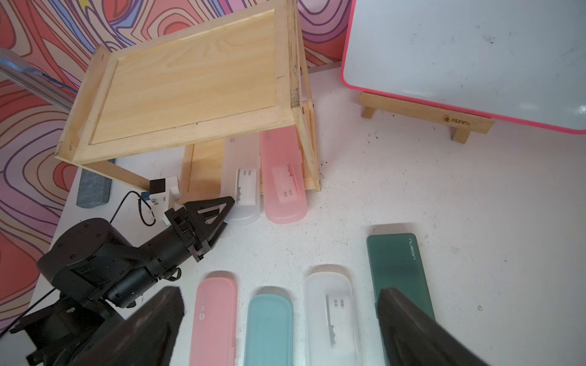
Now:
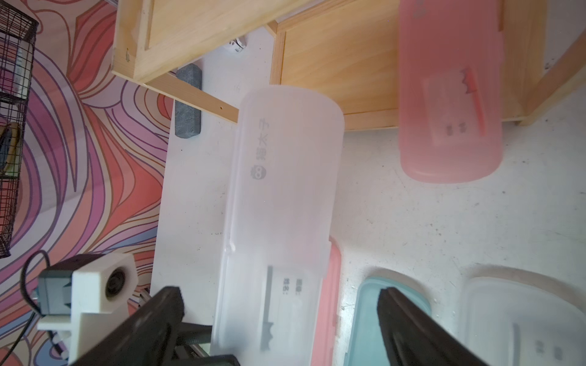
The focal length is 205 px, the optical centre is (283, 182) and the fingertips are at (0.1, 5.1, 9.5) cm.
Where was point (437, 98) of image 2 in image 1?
[279, 178]
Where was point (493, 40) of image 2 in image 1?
[297, 153]
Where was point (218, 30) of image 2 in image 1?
[153, 145]
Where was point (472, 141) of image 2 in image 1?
[295, 199]
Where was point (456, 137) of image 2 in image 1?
[288, 197]
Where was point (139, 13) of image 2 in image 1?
[85, 121]
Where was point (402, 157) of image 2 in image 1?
[266, 210]
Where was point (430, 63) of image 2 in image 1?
[274, 161]
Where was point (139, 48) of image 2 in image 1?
[82, 143]
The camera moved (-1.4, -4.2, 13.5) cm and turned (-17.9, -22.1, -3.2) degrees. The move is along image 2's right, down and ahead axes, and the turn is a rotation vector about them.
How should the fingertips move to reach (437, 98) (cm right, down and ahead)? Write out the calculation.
In image 1: (279, 178)
Lens distortion: small
Corrected for the turn = (279, 178) rotated by (17.9, 22.1, 3.2) degrees = (367, 110)
Shift in x = 367 - 437 = -70 px
Pixels from centre = 367 - 283 = 84 px
Depth = (focal length * move right - pixels from centre * move ahead) / shift = (205 * (-1.4) - 84 * 13.5) / (-70) = (-287 - 1134) / (-70) = -1421 / (-70) = 20.3 cm
Right of the camera ≈ 15.4 cm
Down from the camera ≈ -7.8 cm
From the fingertips = (right, down, depth) - fingertips = (15.4, -7.8, 20.3) - (0.1, 5.1, 9.5) = (15.3, -12.9, 10.8) cm
Would the fingertips close on that exact spot? no
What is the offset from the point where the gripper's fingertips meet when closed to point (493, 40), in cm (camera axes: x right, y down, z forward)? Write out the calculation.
In image 1: (297, 153)
Lens distortion: small
Corrected for the turn = (297, 153) rotated by (17.9, 22.1, 3.2) degrees = (394, 77)
Shift in x = 394 - 493 = -99 px
Pixels from centre = 394 - 283 = 111 px
Depth = (focal length * move right - pixels from centre * move ahead) / shift = (205 * (-1.4) - 111 * 13.5) / (-99) = (-287 - 1498.5) / (-99) = -1785.5 / (-99) = 18.0 cm
Right of the camera ≈ 18.6 cm
Down from the camera ≈ -11.6 cm
From the fingertips = (right, down, depth) - fingertips = (18.6, -11.6, 18.0) - (0.1, 5.1, 9.5) = (18.5, -16.7, 8.5) cm
Would the fingertips close on that exact spot? no
